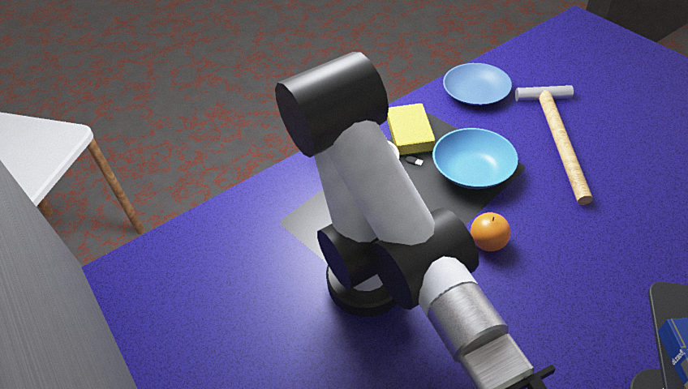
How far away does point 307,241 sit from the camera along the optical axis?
913 mm

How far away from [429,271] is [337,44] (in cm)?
205.9

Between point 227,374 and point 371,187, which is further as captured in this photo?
point 227,374

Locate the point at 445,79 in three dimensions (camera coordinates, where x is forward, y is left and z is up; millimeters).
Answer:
(1142, -214, 245)

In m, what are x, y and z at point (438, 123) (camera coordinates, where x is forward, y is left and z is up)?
(1.089, -0.191, 0.144)

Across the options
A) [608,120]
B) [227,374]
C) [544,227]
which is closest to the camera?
[227,374]

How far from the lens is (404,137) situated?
1018 mm

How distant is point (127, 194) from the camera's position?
77.85 inches

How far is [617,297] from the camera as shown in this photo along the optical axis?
0.806 m

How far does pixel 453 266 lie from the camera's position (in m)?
0.639

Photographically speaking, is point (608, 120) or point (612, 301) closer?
point (612, 301)

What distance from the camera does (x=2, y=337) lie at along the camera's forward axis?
35.2 centimetres

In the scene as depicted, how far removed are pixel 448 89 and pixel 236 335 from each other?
66.1cm

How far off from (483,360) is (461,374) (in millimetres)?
176

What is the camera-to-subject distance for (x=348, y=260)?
2.347ft

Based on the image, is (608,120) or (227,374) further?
(608,120)

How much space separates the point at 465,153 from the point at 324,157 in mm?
447

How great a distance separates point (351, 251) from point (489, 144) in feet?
1.402

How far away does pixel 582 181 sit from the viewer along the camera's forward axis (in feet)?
3.042

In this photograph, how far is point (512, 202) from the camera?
3.087 feet

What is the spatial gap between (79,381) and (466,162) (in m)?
0.739

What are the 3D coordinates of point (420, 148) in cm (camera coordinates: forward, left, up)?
(102.0, -14.5, 8.7)

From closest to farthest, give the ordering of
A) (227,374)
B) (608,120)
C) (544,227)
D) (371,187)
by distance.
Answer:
(371,187)
(227,374)
(544,227)
(608,120)
